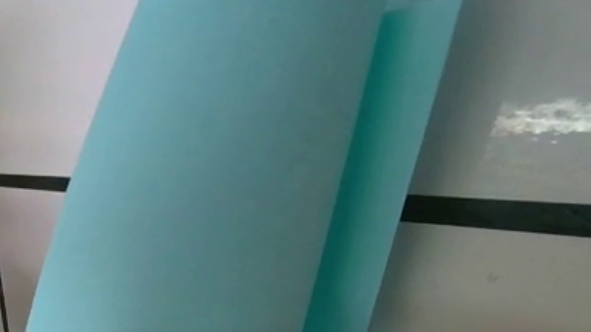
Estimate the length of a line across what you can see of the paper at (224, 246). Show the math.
Real size ≈ 5.1 cm
Edges: (68, 202), (376, 289)
Size in the image = √((376 − 68)² + (289 − 202)²) = 320 px
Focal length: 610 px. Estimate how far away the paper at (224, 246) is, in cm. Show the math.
Depth = focal length × real size / size in the image = 610 × 5.1 / 320 = 9.7 cm
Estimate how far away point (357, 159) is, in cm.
9.3
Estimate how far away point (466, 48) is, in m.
0.077
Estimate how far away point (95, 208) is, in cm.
9.8
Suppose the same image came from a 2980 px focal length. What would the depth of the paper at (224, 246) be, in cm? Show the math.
Depth = focal length × real size / size in the image = 2980 × 5.1 / 320 = 47.5 cm
